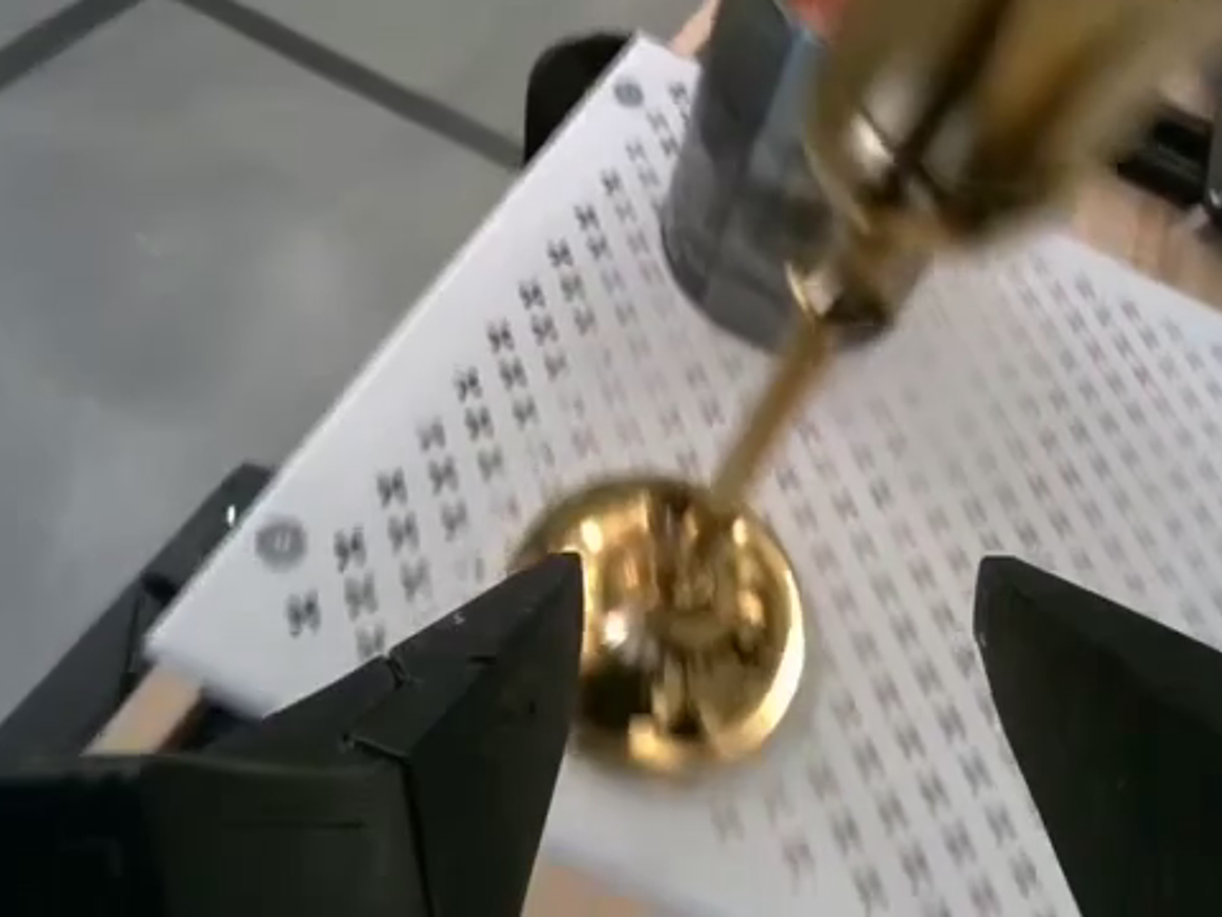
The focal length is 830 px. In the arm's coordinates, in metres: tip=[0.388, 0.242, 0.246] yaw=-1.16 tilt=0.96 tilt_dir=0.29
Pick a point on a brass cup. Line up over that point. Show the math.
Brass cup: pixel (696, 640)
Spot straight below the gripper: (706, 750)
Gap right in the picture ≈ -0.004 m
Gap up in the picture ≈ 0.021 m
Picture right, in the arm's axes = (cos(yaw), sin(yaw)) = (cos(-1.16), sin(-1.16)) = (0.399, -0.917)
Picture up, in the arm's axes = (-sin(yaw), cos(yaw)) = (0.917, 0.399)
Move = gap right × picture right + gap up × picture up = -0.004 × (0.399, -0.917) + 0.021 × (0.917, 0.399) = (0.018, 0.012) m
New position = tip + move = (0.388, 0.242) + (0.018, 0.012) = (0.406, 0.254) m
Length of the move = √(0.018² + 0.012²) = 0.022 m
Lined up to begin with (within 0.02 m)? 0.022 ≥ 0.02, so no
